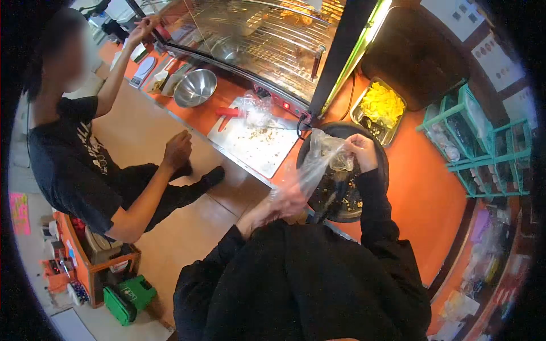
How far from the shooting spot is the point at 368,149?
366mm

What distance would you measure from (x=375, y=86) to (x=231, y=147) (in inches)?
26.50

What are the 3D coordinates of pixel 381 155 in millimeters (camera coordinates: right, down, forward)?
(388, -79, 559)

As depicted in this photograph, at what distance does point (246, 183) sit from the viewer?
53.98 inches

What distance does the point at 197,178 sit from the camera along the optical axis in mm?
1437

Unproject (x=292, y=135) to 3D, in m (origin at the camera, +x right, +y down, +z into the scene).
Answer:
(0.058, -0.150, 0.624)

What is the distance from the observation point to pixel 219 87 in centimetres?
64.7

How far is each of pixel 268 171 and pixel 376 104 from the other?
53.2cm

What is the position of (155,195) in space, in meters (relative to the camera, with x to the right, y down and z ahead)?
(-0.383, 0.061, 0.455)

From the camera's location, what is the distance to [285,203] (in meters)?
0.438

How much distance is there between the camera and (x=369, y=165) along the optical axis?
36.5 centimetres

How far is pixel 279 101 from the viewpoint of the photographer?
570 mm

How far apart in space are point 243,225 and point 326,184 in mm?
317

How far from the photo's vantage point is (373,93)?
1.974 ft

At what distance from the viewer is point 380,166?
55.8 cm
